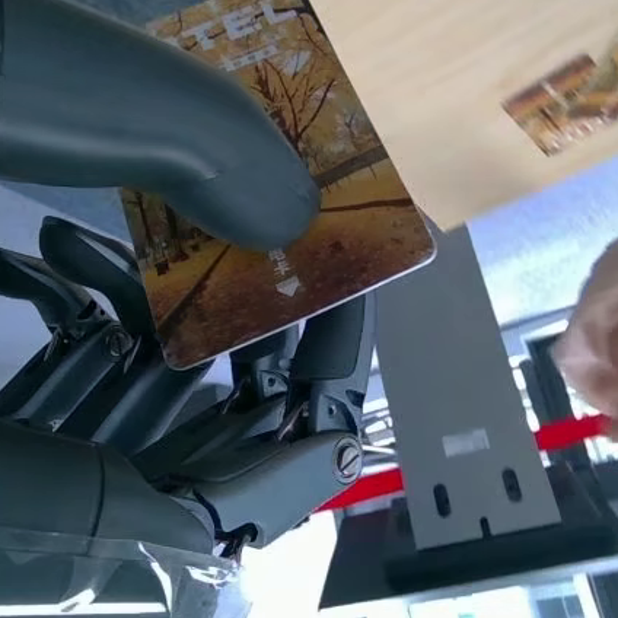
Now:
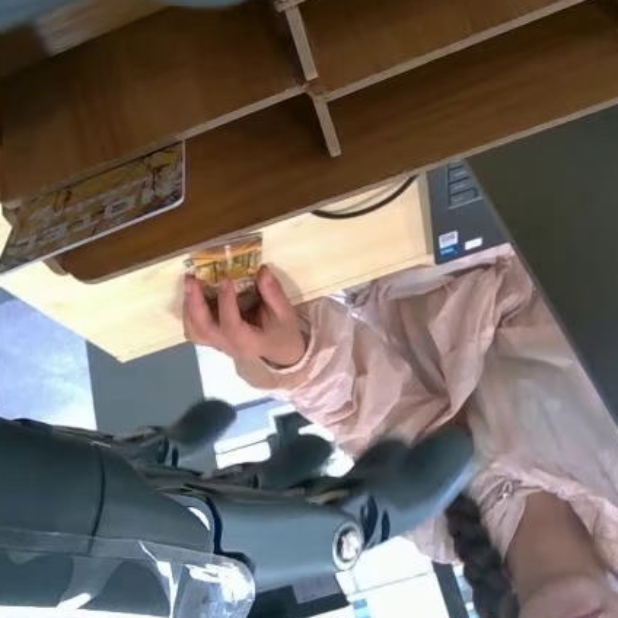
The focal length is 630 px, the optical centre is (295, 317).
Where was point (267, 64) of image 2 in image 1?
out of view
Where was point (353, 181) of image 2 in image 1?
out of view
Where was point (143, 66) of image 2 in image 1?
out of view
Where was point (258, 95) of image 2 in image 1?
out of view
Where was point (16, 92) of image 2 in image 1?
out of view
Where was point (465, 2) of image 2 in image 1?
out of view
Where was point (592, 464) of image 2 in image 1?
out of view
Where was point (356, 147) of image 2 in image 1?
out of view
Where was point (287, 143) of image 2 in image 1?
out of view
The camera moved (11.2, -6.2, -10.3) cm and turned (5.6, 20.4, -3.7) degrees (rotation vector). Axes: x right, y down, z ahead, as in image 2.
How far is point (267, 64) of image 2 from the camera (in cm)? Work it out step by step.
In image 1: out of view, so can't triangulate
Depth by eye ≈ 18.6 cm
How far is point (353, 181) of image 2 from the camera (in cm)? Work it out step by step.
In image 1: out of view, so can't triangulate
Depth by eye ≈ 19.9 cm
